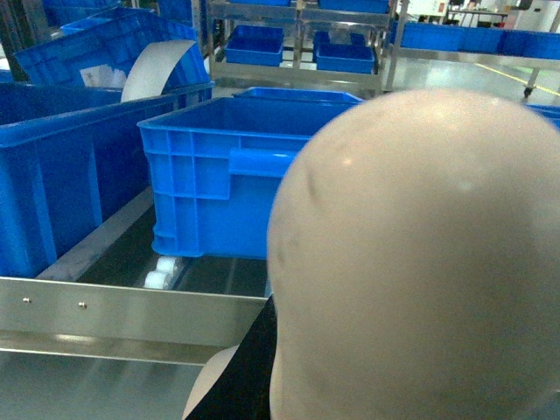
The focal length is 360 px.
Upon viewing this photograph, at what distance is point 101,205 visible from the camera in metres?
0.469

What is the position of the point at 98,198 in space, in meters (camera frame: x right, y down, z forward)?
(-0.249, -0.025, 0.456)

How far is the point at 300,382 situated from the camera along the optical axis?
0.068 meters

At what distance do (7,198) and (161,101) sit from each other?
1.248ft

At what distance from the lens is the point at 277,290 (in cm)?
7.2

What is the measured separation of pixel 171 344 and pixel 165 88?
1.784ft

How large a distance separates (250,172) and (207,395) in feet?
0.987

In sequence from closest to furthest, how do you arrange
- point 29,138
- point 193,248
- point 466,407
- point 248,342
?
point 466,407, point 248,342, point 29,138, point 193,248

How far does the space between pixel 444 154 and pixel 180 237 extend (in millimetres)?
400

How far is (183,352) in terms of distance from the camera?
0.376m

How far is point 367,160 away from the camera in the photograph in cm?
6.1

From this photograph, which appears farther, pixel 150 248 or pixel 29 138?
pixel 150 248

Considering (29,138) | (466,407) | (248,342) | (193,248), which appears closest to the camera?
(466,407)

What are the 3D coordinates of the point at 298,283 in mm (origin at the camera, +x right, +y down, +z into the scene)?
(2, 12, 66)

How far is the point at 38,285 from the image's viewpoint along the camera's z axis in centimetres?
34.6

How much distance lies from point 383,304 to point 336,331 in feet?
0.033

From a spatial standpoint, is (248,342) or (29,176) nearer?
(248,342)

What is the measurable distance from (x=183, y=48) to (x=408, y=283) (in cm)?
79.9

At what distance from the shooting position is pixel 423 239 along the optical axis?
0.178ft

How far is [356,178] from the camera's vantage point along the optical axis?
60 millimetres

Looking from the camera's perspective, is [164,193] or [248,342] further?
[164,193]

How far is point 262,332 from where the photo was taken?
0.084m

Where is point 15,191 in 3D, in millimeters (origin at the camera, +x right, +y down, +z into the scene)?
(-259, -25, 329)
